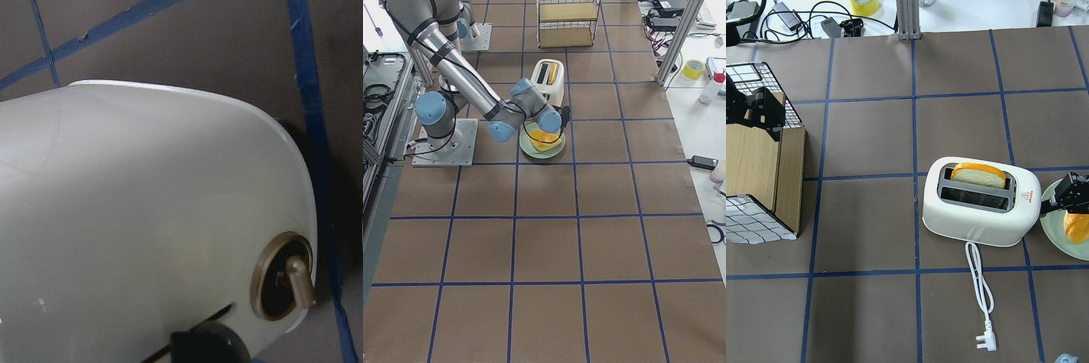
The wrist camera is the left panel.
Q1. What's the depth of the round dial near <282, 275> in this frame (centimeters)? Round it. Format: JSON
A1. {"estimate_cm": 19}

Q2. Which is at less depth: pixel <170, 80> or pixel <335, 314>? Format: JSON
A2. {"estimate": "pixel <335, 314>"}

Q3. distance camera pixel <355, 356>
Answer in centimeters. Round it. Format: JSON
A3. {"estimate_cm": 23}

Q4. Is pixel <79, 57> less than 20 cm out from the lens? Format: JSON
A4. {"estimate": false}

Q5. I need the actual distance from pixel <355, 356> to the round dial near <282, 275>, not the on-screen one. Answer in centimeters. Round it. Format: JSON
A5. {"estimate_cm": 8}

